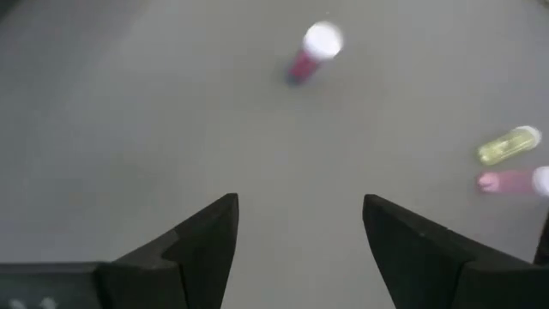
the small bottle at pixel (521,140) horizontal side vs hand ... Right.
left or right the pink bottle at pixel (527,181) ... Right.
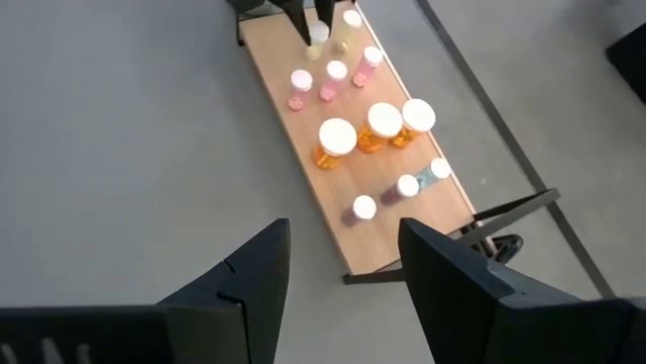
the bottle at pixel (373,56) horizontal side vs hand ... Right.
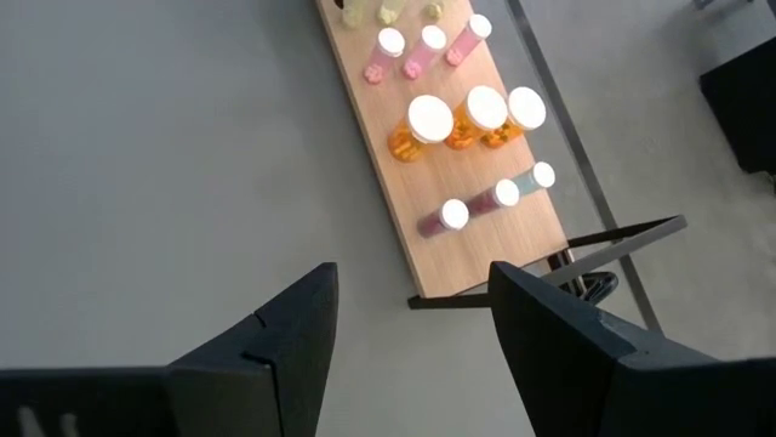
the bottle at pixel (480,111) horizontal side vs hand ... Right.
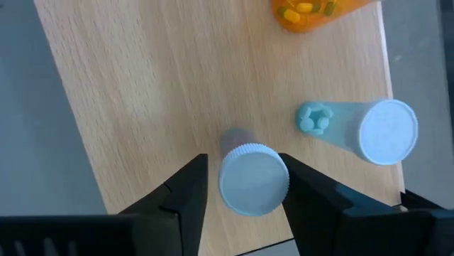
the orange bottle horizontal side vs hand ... Right.
